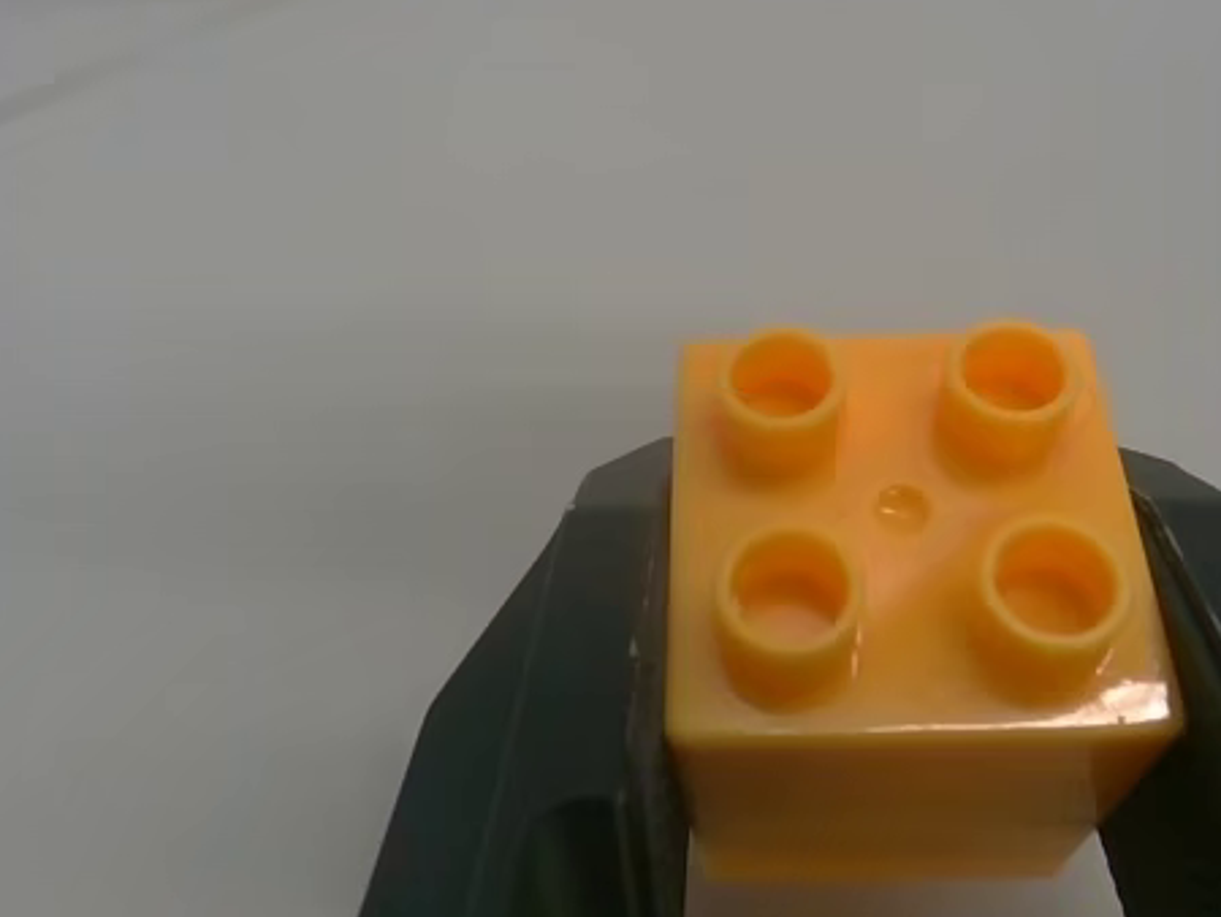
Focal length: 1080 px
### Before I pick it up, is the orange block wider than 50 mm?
no

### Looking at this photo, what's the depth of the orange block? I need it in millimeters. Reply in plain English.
The orange block sits 67 mm from the camera.

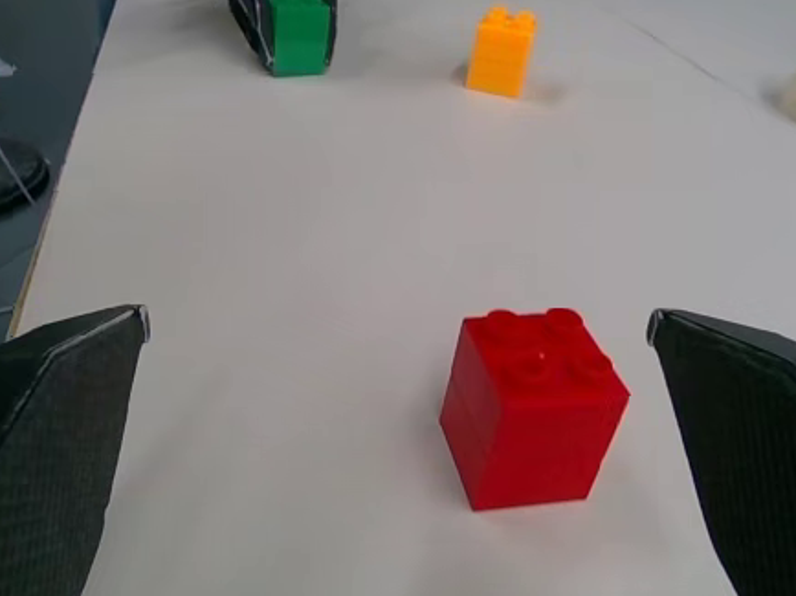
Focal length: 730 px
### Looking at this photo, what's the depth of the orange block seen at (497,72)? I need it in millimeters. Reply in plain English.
The orange block seen at (497,72) sits 404 mm from the camera.

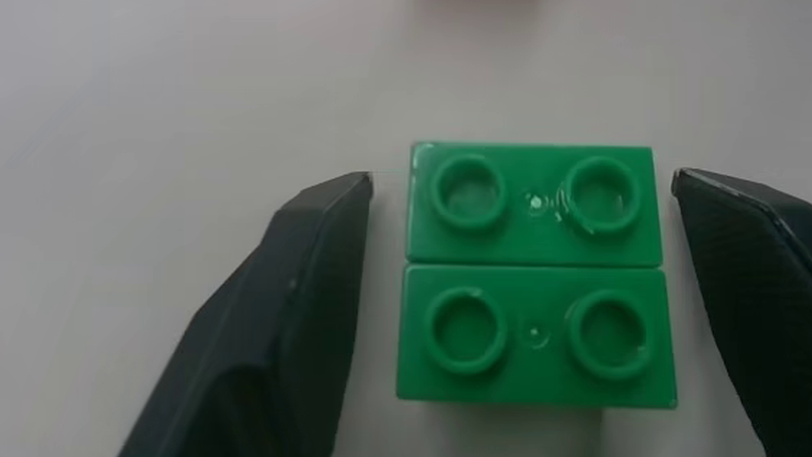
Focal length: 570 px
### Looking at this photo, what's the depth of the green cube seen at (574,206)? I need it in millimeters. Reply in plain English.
The green cube seen at (574,206) sits 83 mm from the camera.

